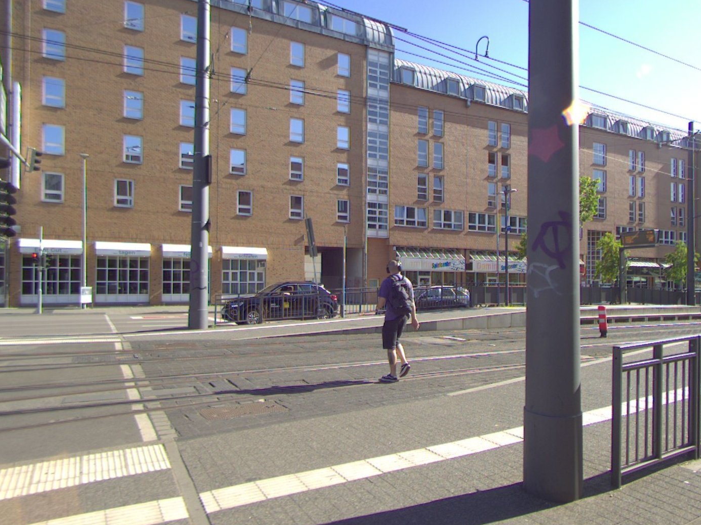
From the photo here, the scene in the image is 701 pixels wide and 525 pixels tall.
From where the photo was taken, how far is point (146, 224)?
32726mm

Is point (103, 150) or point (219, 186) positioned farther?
point (219, 186)

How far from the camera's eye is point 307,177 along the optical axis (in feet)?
124

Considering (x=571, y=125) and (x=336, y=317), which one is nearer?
(x=571, y=125)

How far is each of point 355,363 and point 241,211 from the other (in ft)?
94.9

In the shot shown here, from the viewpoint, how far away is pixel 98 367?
796cm

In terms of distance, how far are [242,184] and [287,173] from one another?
11.9 feet

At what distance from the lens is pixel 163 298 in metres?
33.1

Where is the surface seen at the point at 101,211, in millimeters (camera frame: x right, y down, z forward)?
(-15458, -3056, 31575)

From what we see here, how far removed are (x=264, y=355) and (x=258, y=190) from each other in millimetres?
28243

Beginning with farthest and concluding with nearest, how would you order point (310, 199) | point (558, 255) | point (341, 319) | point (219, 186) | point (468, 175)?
point (468, 175) > point (310, 199) > point (219, 186) > point (341, 319) > point (558, 255)

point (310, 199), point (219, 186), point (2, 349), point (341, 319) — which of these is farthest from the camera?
point (310, 199)

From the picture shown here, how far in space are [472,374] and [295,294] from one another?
9.61m

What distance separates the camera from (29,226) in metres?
29.8

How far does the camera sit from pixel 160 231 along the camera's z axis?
33.1m

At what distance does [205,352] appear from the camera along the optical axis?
31.8 ft

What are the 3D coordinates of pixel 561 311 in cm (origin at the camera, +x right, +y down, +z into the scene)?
(139, 31, 325)

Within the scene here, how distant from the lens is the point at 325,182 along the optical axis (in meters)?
38.6

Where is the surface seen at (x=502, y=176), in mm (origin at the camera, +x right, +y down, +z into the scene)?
(14249, -7751, 46844)

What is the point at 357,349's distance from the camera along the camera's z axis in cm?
1010

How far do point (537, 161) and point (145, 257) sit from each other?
1302 inches

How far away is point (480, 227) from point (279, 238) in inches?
762
